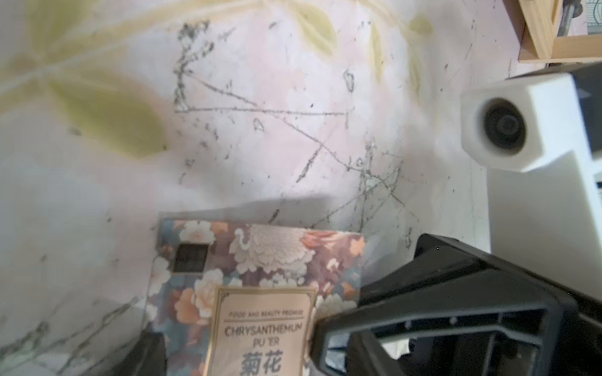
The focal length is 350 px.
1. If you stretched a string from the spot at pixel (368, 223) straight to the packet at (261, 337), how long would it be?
8.3 cm
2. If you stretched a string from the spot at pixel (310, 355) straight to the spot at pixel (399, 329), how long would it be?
3.3 cm
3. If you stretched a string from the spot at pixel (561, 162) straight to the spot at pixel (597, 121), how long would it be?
1.8 cm
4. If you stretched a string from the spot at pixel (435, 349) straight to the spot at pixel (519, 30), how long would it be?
29.6 cm
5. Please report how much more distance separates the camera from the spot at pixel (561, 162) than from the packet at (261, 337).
2.3 cm
